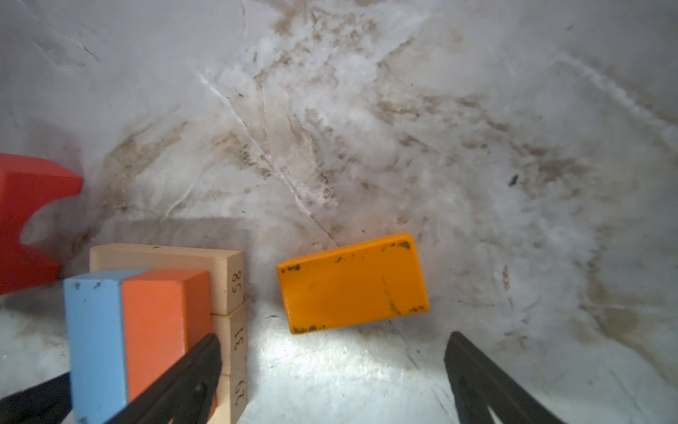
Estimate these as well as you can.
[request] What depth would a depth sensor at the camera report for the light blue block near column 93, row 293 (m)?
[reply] Somewhere near 0.096 m.
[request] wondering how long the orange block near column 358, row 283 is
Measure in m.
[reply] Around 0.057 m, longest side.
